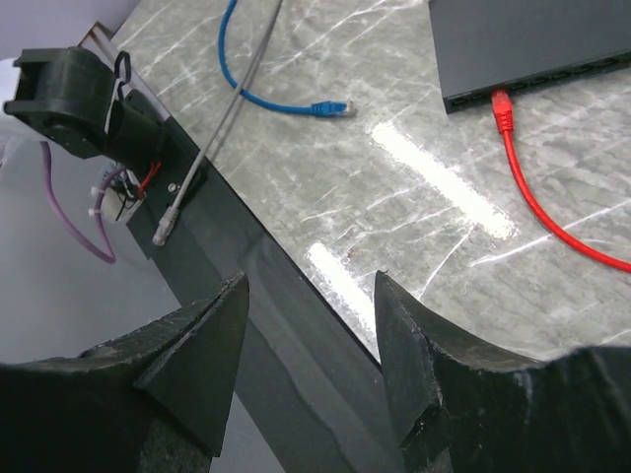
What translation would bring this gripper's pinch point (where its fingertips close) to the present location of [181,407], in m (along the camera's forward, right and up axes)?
(-0.068, -0.024, -0.018)

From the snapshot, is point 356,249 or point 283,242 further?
point 283,242

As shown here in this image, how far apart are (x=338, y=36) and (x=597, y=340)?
351 mm

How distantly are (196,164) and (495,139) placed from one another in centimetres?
29.8

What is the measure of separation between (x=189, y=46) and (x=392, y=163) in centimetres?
33.3

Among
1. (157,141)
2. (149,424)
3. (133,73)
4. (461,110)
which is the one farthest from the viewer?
(133,73)

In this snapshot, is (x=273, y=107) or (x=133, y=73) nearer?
(x=273, y=107)

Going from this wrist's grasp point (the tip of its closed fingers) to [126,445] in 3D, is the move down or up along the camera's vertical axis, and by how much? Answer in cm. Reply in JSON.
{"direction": "down", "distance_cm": 1.7}

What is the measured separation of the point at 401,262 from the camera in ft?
1.04

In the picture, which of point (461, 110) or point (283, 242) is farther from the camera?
point (283, 242)

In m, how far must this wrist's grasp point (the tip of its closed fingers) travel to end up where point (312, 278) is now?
0.20

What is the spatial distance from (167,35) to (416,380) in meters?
0.58

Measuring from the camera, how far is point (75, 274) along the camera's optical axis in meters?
0.48

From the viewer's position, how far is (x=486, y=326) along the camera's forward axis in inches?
11.00

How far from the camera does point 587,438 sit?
1.34 inches

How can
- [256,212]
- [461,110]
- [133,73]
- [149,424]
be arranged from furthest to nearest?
1. [133,73]
2. [256,212]
3. [461,110]
4. [149,424]

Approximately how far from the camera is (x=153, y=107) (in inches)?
19.55

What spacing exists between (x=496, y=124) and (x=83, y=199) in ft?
1.64

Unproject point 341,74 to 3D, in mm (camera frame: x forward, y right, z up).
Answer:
(385, 19, 159)

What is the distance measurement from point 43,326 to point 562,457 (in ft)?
1.93

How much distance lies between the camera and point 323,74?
0.40 metres

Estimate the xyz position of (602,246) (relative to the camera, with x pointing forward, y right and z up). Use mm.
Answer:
(261, 190, -9)

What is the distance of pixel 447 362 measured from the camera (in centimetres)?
6.9

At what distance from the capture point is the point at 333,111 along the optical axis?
368 millimetres

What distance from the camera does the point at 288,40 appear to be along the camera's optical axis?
0.43 meters

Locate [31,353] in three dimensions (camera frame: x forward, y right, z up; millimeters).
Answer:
(479, -364, -149)

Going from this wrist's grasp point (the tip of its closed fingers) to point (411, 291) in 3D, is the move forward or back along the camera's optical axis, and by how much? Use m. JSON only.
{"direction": "forward", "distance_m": 0.158}
